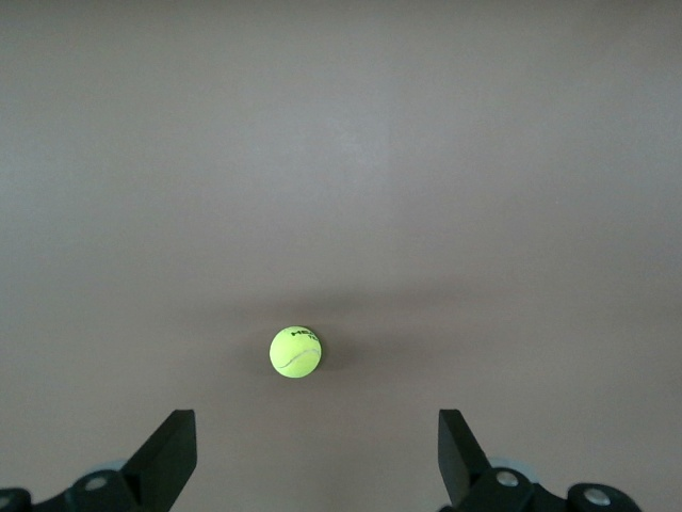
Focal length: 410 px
(1) Would the gripper still be short of the tennis ball seen at column 294, row 349 after advancing 160 mm in the direction it points?
Solution: yes
(2) Measure the sideways offset of the tennis ball seen at column 294, row 349 from the jaws.
Solution: left by 55 mm
